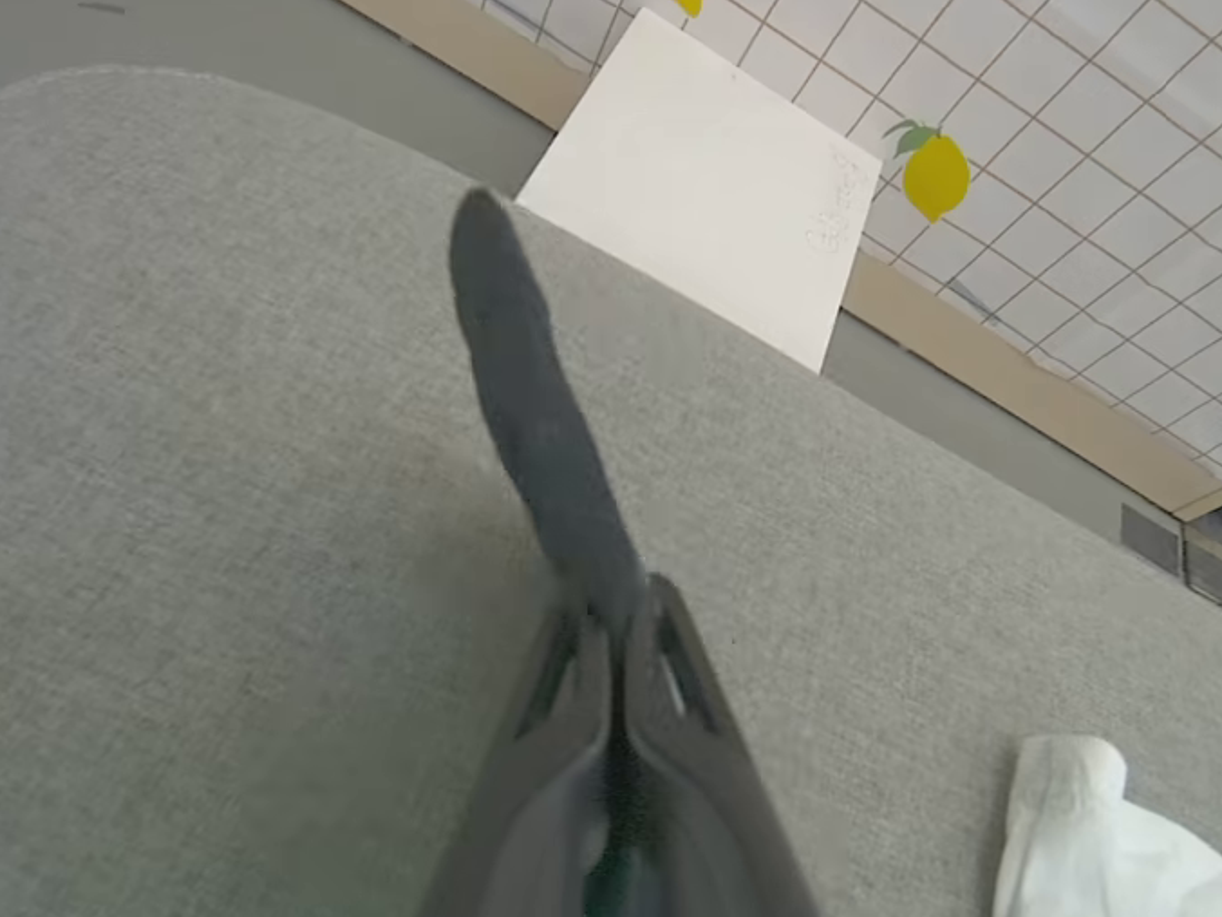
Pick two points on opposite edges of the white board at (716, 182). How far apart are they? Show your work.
Actual size ≈ 21.9 cm
Opposite edges: (578, 104), (852, 259)
Size in the image = sqrt((852 - 578)^2 + (259 - 104)^2) = 315 px
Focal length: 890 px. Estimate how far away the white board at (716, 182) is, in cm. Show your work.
Distance = focal length * actual size / size in the image = 890 * 21.9 / 315 = 61.9 cm
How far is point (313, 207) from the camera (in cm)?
23.8
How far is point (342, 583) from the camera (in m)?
0.192
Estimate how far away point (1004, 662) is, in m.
0.242
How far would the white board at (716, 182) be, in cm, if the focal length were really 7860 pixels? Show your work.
Distance = focal length * actual size / size in the image = 7860 * 21.9 / 315 = 546.5 cm
